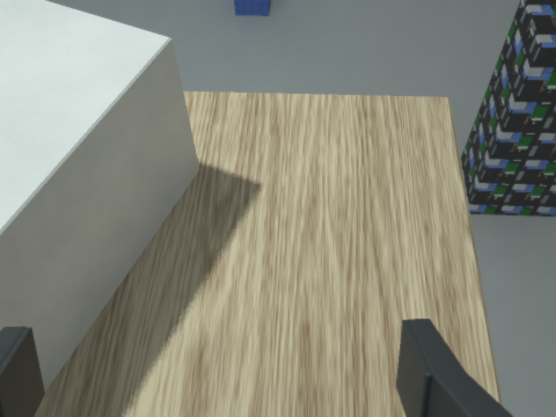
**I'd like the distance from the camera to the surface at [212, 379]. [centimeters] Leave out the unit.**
23.1

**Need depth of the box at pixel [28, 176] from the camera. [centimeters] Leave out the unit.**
18.6

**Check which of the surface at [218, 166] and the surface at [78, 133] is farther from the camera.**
surface at [218, 166]

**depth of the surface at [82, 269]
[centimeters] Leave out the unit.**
22.3

